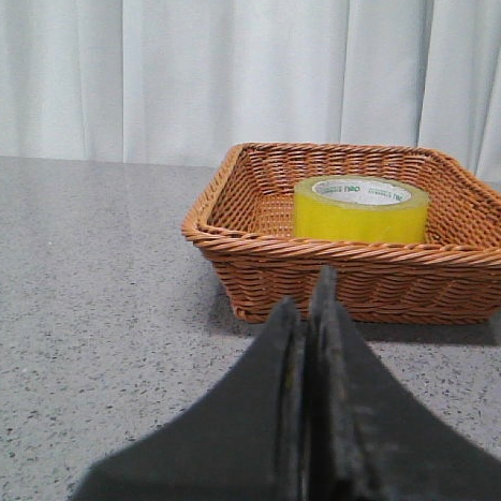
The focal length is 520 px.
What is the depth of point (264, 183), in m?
0.609
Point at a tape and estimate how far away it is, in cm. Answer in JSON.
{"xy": [351, 208], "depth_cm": 38.7}
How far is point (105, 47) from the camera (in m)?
0.727
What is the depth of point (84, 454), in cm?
23.0
